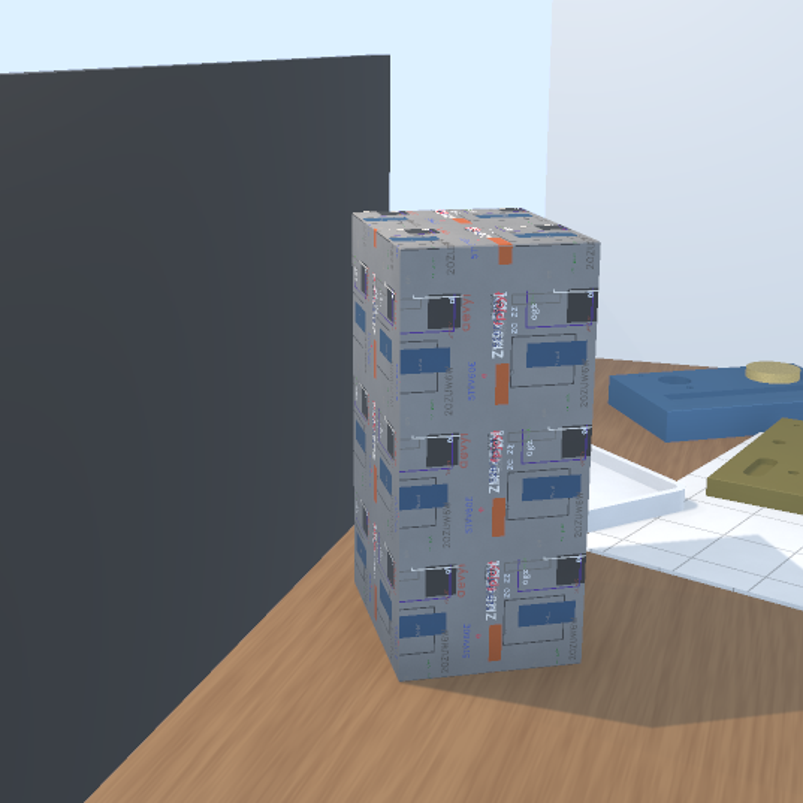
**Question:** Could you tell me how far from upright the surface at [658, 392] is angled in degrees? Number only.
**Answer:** 89

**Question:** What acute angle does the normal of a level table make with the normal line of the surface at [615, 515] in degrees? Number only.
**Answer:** 90

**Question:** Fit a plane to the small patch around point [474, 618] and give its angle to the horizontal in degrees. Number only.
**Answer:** 90

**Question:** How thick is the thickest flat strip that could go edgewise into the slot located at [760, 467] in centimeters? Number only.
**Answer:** 1.7

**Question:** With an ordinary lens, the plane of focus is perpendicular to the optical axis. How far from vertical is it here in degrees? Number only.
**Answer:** 16

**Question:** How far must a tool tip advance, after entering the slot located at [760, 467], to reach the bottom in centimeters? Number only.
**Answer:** 0.5

